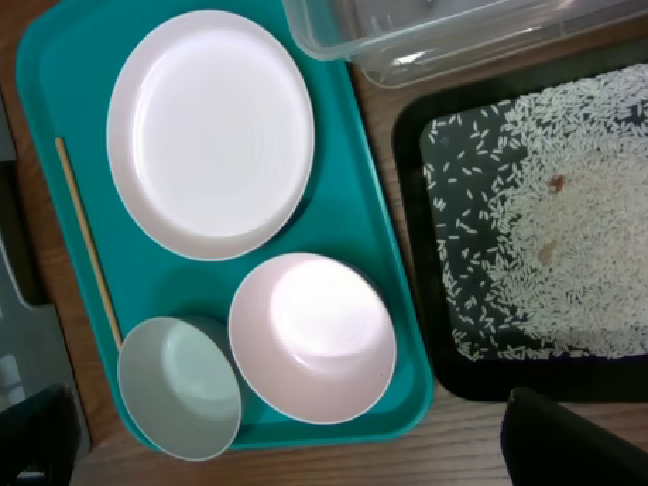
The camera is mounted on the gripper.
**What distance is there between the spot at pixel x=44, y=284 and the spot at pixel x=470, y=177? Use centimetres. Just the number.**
42.8

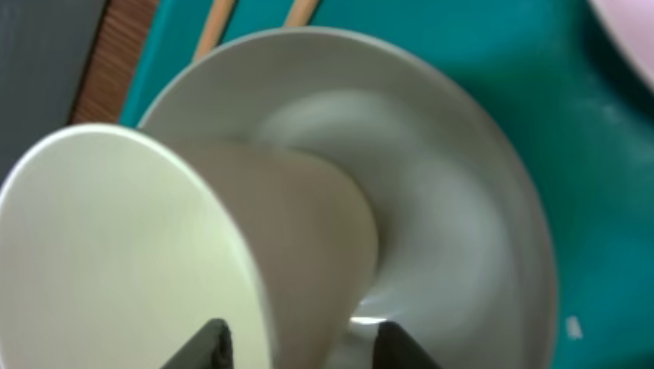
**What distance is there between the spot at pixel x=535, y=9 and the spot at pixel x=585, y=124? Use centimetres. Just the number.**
3.5

